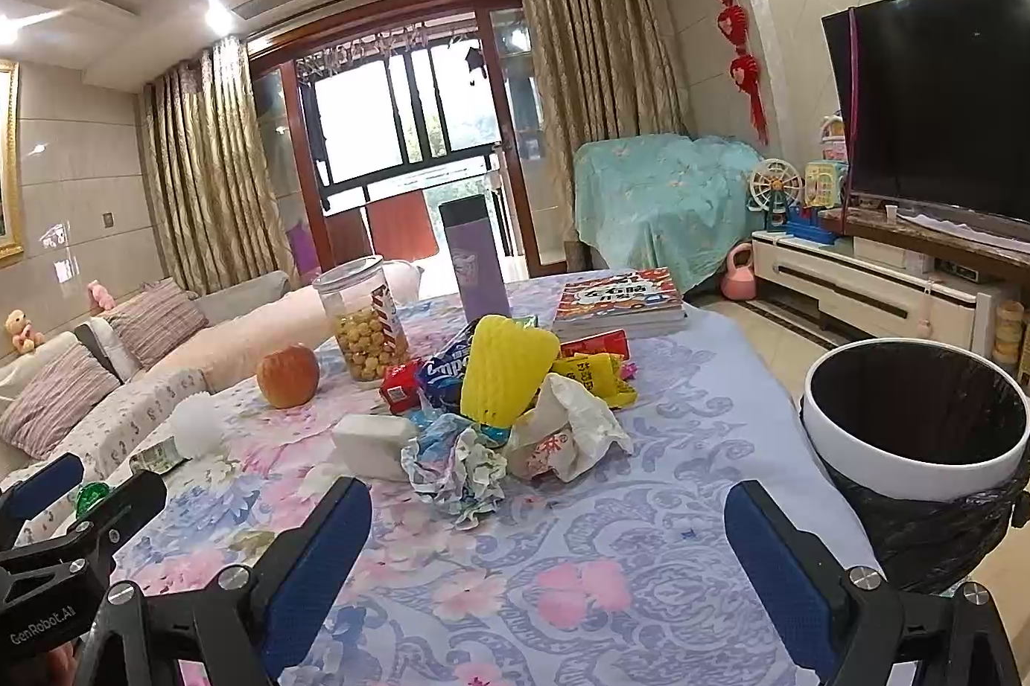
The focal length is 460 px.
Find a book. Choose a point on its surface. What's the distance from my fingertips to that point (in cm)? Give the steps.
Where the fingertips would meet: at (548, 479), depth: about 12.9 cm
Book: at (640, 301), depth: about 53.1 cm
Ahead = object depth - fingertip depth = 53.1 - 12.9 = 40.2 cm
Right of the fingertips: about 11.1 cm
Down from the fingertips: about -9.7 cm
Total distance = sqrt(ahead^2 + right^2 + down^2) = sqrt(40.2^2 + 11.1^2 + (-9.7)^2) = 42.8 cm
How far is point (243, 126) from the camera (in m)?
2.04
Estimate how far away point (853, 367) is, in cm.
32.9
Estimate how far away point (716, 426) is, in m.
0.31
